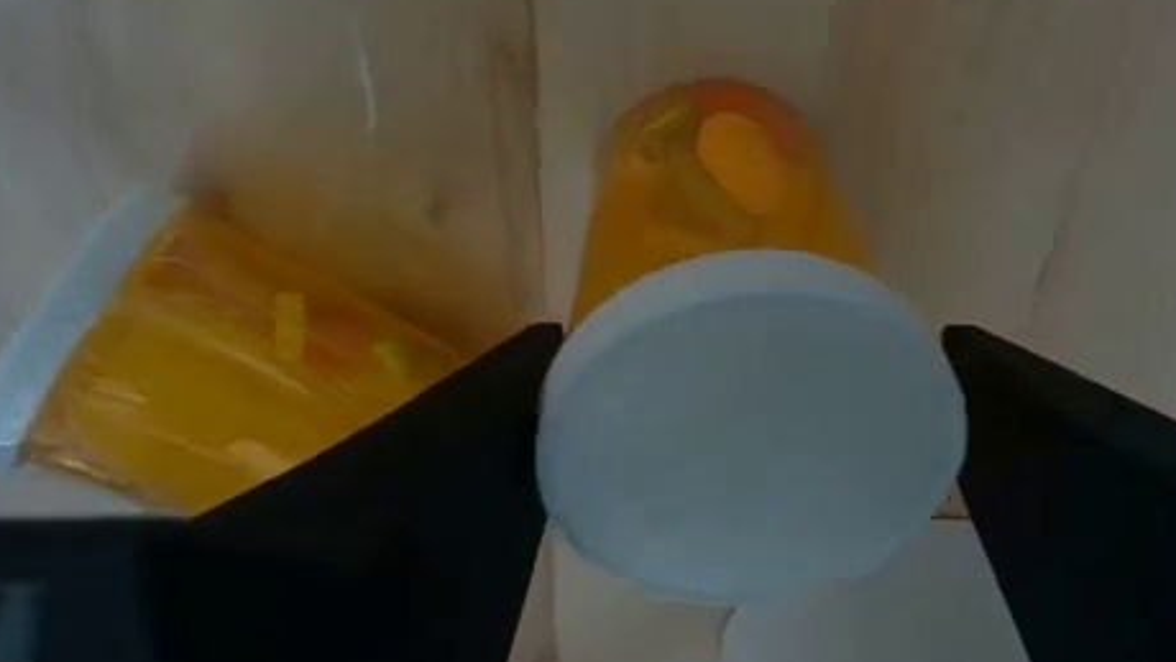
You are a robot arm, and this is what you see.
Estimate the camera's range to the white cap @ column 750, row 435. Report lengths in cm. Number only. 8.4
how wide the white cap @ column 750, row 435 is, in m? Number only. 0.043
